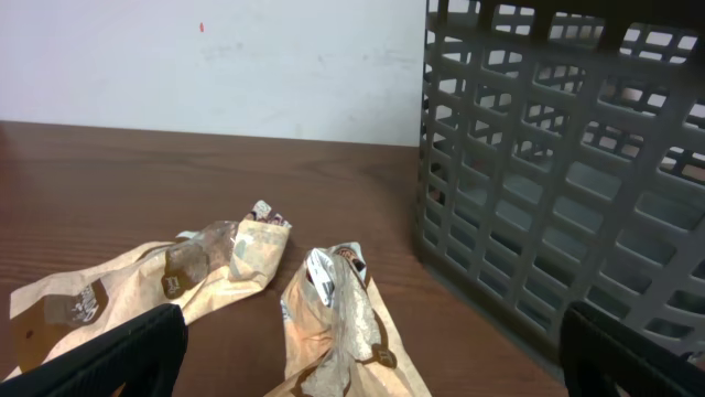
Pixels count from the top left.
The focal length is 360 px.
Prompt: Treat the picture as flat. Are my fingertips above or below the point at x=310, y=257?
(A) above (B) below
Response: B

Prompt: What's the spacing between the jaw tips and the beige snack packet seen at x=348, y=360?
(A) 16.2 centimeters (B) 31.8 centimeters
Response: A

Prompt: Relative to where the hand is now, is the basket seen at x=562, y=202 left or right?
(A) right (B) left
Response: A

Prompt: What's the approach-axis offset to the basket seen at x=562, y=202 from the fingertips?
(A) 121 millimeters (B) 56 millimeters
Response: A

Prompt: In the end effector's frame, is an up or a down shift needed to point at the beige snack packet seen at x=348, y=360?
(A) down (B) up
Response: A

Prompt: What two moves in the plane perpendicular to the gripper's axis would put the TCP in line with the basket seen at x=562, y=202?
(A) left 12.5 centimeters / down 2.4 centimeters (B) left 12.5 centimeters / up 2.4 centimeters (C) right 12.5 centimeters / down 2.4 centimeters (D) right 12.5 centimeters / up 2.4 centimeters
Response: C

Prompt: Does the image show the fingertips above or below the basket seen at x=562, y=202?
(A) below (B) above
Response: A

